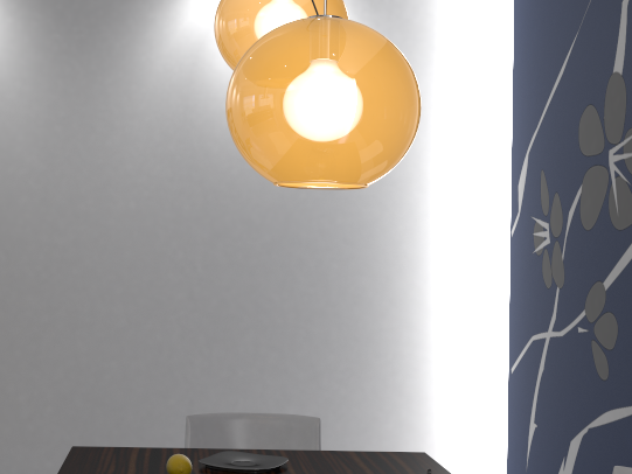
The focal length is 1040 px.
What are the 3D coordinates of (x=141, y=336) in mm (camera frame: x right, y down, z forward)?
(-956, 548, 5664)

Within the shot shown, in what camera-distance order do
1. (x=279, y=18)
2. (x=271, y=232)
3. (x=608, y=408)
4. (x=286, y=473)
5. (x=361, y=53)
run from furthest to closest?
(x=271, y=232) > (x=608, y=408) > (x=286, y=473) > (x=279, y=18) > (x=361, y=53)

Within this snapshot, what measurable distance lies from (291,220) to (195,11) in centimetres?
129

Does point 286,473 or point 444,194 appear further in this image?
point 444,194

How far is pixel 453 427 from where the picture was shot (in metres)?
5.89

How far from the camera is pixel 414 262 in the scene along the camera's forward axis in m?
5.87

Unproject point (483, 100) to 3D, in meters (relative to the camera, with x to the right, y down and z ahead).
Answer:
(0.95, -0.78, 5.94)

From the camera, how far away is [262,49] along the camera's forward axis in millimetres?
1801

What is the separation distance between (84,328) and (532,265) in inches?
94.4

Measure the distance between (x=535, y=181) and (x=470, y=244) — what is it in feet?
2.51

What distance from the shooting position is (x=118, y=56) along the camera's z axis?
5.67 metres

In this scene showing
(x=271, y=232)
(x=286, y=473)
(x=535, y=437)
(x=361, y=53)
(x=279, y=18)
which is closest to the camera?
(x=361, y=53)

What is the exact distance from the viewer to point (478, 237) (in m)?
5.92

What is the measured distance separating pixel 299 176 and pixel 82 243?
4.02 m

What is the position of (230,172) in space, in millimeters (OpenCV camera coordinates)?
(-475, -361, 5742)

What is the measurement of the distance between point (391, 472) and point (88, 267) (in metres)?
3.02

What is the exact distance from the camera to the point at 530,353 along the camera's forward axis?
17.3 feet

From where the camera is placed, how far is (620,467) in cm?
318

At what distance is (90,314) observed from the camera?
563cm

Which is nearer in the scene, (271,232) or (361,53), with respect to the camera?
(361,53)

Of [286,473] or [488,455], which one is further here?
[488,455]

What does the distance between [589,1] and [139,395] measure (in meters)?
3.07

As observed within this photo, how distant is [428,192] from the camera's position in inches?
232
